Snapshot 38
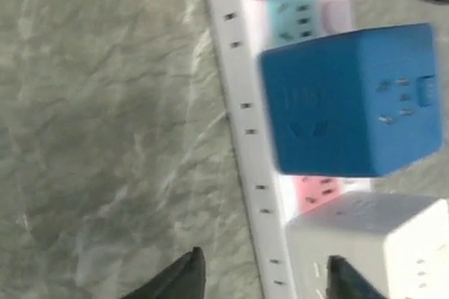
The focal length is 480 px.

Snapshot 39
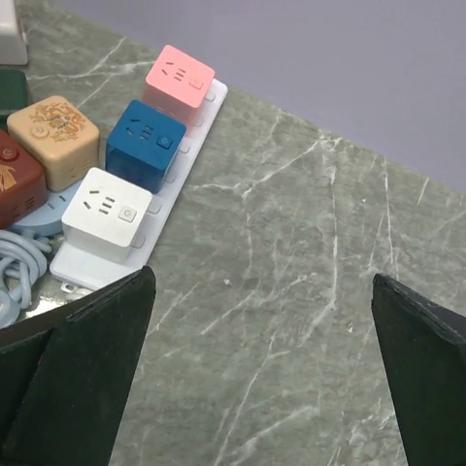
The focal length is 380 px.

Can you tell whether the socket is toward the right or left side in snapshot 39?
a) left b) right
a
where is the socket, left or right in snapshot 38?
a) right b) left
a
